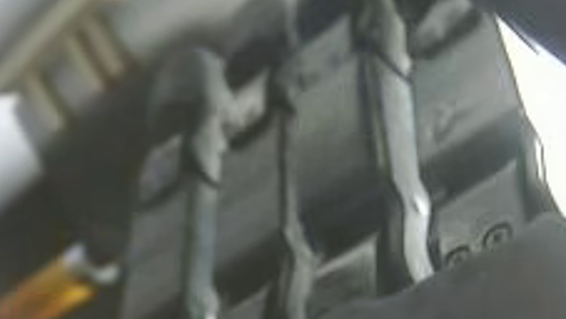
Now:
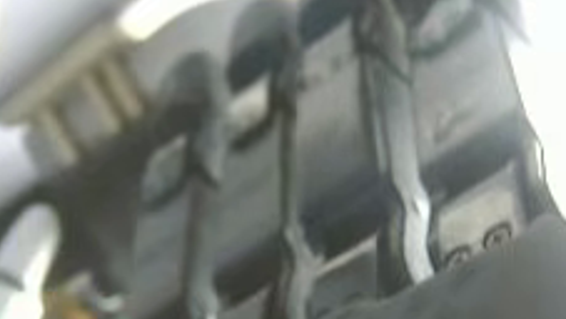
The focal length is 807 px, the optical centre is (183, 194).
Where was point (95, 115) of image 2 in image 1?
[80, 78]
